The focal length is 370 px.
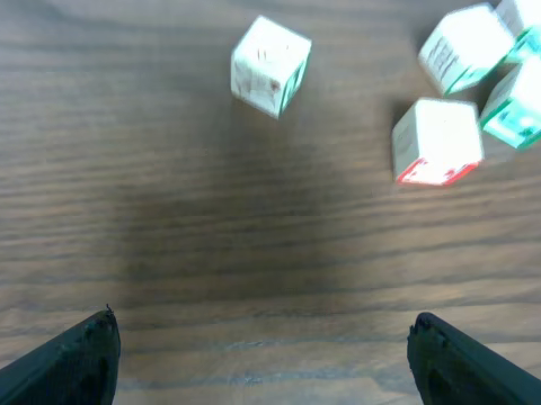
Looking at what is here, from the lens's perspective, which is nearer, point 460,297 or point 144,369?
point 144,369

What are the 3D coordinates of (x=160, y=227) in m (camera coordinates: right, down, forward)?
(-0.053, 0.012, 0.176)

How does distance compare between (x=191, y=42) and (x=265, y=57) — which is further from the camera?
(x=191, y=42)

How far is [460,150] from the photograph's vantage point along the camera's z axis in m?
0.170

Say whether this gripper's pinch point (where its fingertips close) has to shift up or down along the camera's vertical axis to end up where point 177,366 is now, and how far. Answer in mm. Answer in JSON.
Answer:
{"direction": "down", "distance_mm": 37}

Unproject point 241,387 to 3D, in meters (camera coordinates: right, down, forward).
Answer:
(-0.013, 0.080, 0.158)

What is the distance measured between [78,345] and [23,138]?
15.3 cm

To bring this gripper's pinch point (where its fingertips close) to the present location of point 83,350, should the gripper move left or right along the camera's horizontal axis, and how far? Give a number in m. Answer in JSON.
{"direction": "left", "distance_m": 0.038}

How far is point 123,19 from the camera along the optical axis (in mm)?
214

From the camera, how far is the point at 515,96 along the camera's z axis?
187mm

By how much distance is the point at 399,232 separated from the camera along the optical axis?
18.8cm

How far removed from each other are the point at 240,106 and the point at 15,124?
118 mm

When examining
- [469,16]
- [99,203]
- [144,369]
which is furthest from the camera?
[469,16]

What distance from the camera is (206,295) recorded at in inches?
6.64

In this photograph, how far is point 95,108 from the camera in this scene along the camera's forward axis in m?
0.193

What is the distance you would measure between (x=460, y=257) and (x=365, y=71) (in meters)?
0.118

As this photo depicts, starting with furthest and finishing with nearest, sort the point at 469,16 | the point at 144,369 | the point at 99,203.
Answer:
1. the point at 469,16
2. the point at 99,203
3. the point at 144,369

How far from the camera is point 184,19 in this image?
0.218 meters

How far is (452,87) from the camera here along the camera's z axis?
0.696 feet

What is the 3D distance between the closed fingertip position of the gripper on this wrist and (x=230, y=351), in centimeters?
7.6

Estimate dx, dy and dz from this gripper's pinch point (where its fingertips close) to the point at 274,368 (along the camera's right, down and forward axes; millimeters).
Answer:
(4, 40, 66)

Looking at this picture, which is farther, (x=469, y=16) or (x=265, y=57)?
(x=469, y=16)

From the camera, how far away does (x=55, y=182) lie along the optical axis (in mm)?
178

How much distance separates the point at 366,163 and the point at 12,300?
0.183 meters

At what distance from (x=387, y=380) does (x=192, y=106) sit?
167mm

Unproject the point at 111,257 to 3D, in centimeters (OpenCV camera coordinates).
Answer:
(-7.5, 2.6, 17.0)

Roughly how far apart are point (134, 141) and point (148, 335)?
0.319 ft
